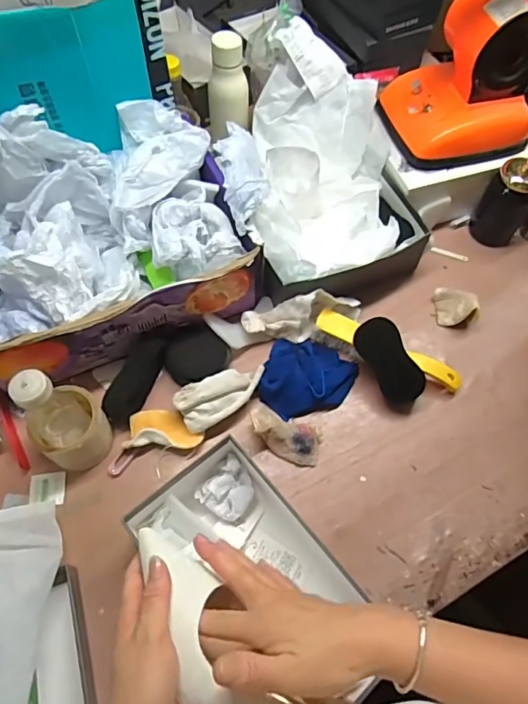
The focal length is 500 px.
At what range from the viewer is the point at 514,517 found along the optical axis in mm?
646

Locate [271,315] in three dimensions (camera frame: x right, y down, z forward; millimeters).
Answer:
(11, -54, 746)

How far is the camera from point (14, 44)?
60.7cm

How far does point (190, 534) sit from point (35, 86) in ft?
1.96

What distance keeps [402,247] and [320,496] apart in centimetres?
39.1

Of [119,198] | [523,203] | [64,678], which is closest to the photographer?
[64,678]

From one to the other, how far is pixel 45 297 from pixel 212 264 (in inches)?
8.69

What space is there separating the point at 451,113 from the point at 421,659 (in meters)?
0.72

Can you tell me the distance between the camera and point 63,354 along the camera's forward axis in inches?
26.76

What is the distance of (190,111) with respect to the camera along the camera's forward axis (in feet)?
2.81

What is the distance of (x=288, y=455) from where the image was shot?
26.76 inches

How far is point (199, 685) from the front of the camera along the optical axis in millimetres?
360

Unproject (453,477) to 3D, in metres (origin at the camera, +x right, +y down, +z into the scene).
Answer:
(0.258, 0.170, 0.674)

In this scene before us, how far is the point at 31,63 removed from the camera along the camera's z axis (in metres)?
0.63

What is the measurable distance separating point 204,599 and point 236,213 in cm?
46.8

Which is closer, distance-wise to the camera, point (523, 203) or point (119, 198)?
point (119, 198)

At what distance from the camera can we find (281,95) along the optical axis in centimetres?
80.4

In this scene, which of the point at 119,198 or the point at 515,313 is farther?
the point at 515,313

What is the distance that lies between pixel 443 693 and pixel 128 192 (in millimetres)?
645

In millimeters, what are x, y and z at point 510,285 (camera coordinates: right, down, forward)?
(402, -108, 802)

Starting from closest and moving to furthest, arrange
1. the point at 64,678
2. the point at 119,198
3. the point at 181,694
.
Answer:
the point at 181,694 < the point at 64,678 < the point at 119,198

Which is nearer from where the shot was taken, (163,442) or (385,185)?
(163,442)

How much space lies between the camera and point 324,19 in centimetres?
110.2
